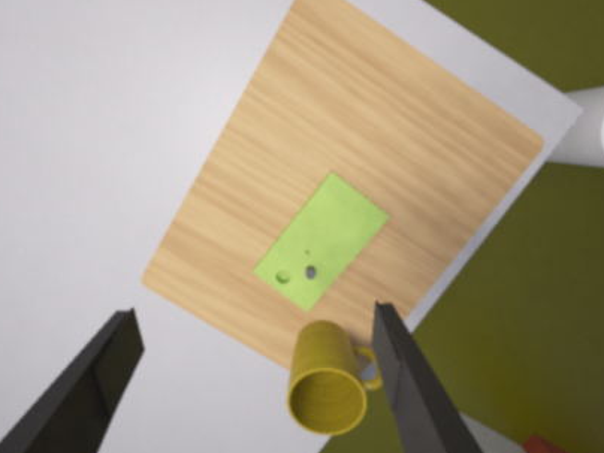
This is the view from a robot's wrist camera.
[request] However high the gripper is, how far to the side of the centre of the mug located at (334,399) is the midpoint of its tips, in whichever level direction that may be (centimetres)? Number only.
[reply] 21.2
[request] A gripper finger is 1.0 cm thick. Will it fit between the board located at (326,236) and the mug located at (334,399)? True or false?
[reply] true
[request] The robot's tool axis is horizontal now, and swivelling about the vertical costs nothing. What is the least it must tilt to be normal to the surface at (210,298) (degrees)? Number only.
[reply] 90
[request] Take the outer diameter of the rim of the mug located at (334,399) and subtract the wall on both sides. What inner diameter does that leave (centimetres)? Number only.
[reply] 7.4
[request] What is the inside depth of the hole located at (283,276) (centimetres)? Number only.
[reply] 1.4
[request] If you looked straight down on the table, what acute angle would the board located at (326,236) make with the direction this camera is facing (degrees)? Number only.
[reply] 33
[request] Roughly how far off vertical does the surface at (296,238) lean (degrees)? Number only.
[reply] 90
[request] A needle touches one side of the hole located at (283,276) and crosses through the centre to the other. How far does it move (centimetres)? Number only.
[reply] 1.8
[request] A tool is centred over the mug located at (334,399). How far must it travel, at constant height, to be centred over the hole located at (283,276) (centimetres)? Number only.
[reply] 11.0
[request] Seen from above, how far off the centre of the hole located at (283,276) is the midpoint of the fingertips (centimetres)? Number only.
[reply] 11.2
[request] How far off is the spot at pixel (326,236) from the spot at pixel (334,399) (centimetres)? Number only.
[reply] 18.7
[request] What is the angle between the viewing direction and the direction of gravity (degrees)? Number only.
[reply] 14
